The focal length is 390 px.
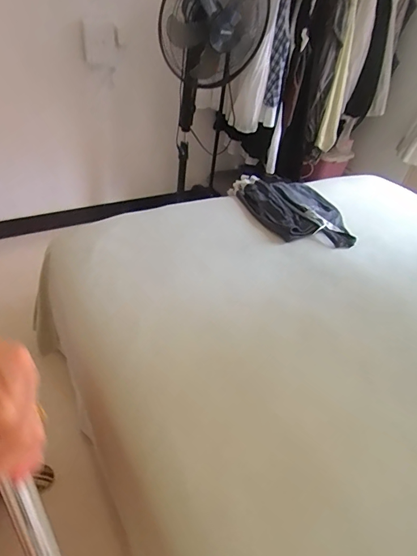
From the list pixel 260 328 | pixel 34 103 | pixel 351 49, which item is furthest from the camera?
pixel 34 103

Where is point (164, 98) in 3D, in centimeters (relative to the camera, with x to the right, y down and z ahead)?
(-18.4, -74.6, 161.3)

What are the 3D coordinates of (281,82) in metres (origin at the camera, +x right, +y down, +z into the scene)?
(0.295, -0.793, 1.576)

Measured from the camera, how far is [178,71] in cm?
146.0

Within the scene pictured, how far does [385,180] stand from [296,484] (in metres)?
1.496

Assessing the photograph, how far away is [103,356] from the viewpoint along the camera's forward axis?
84.3cm

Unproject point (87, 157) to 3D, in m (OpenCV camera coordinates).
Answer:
(-0.585, -0.582, 1.881)

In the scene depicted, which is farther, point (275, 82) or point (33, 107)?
point (33, 107)

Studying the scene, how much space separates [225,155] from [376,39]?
2.731ft

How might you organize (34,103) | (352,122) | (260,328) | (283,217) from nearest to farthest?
(260,328) < (283,217) < (34,103) < (352,122)

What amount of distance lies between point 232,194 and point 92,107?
2.688 ft

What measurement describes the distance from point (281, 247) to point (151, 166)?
35.30 inches

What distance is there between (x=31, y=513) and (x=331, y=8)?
1758 mm

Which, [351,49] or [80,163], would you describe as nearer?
[351,49]

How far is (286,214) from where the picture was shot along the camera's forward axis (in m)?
1.297

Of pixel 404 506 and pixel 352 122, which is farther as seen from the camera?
pixel 352 122

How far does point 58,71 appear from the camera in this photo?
68.20 inches

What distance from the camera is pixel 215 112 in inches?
73.47

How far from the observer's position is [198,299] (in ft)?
3.439

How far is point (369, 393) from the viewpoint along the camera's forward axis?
755 millimetres

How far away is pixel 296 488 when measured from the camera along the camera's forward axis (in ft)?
2.167

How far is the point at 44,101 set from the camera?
69.95 inches

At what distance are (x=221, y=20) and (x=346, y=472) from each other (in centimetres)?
138.4
